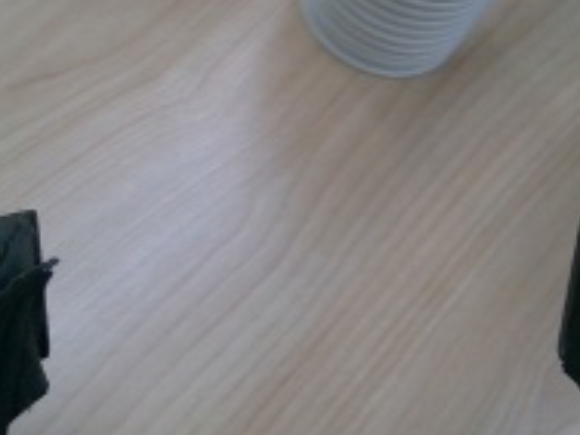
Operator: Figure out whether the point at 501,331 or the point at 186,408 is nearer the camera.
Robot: Closer: the point at 186,408
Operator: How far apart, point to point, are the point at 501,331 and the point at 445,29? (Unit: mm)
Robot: My estimate is 116 mm.
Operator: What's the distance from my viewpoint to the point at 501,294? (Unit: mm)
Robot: The camera is 258 mm from the point at 501,294.
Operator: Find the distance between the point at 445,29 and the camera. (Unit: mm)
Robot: Depth: 262 mm.
